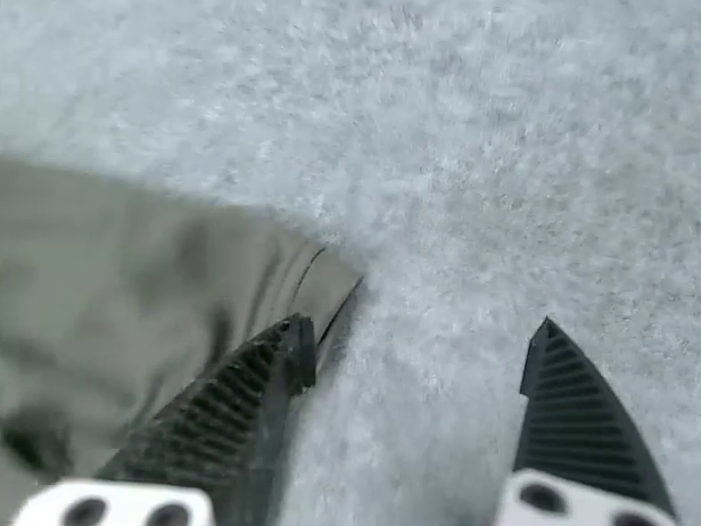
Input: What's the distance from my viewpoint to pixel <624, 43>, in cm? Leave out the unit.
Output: 22.6
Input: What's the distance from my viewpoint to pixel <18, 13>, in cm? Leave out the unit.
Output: 20.5
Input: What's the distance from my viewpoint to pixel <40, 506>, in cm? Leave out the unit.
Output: 7.2
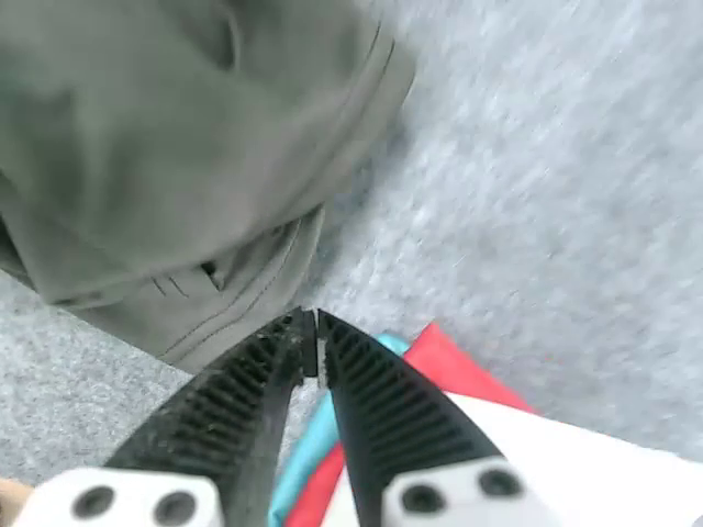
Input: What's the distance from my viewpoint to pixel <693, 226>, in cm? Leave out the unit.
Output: 25.4
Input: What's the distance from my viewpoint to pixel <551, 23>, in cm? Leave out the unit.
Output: 21.4
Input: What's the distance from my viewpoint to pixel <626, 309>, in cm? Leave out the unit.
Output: 26.0
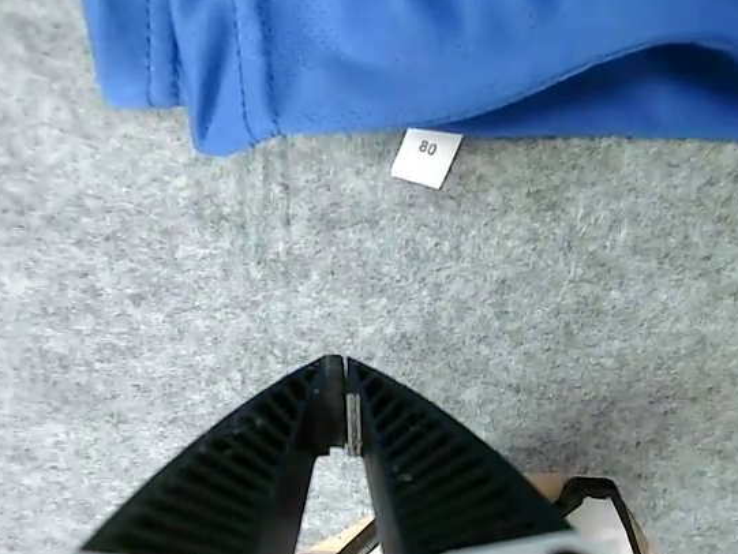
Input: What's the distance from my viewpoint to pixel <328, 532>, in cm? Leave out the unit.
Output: 22.7
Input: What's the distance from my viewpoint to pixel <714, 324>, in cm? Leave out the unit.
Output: 19.0
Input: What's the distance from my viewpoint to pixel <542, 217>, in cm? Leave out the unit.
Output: 17.0
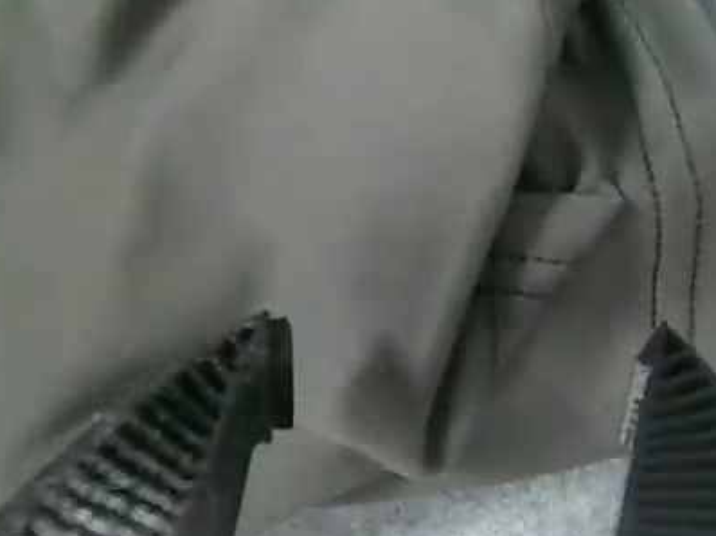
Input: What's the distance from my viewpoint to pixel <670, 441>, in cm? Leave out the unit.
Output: 10.5
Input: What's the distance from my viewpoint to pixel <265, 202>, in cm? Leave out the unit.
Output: 15.7
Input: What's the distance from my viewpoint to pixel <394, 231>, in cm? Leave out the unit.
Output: 15.1
